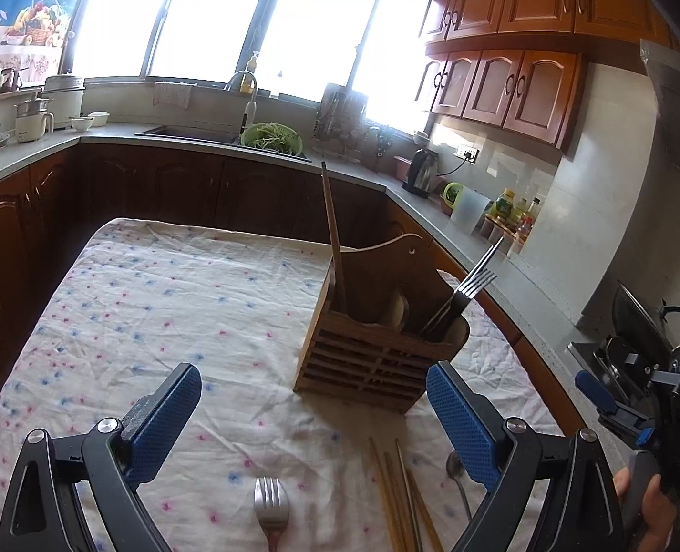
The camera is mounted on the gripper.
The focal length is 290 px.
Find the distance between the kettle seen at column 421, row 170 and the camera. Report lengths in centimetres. approx. 134.9 centimetres
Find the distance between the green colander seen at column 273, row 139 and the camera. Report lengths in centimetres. approx. 130.3 centimetres
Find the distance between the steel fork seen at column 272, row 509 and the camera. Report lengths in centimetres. approx. 17.6 centimetres
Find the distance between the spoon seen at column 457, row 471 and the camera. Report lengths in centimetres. approx. 25.9 centimetres
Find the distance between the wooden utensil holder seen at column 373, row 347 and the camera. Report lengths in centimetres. approx. 27.0 centimetres
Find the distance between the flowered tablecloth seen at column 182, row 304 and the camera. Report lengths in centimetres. approx. 34.7 centimetres
